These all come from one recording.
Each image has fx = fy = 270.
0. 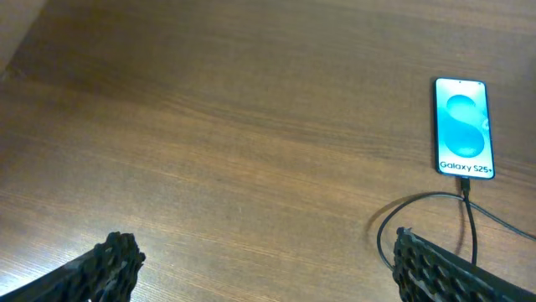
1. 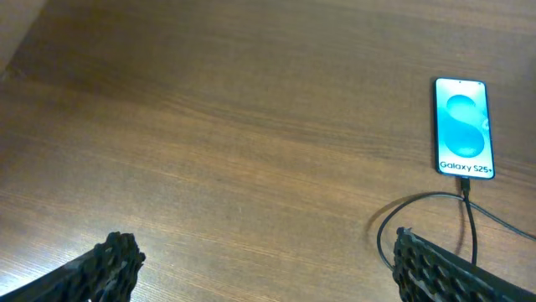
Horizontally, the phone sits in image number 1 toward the right.
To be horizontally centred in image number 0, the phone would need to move left.
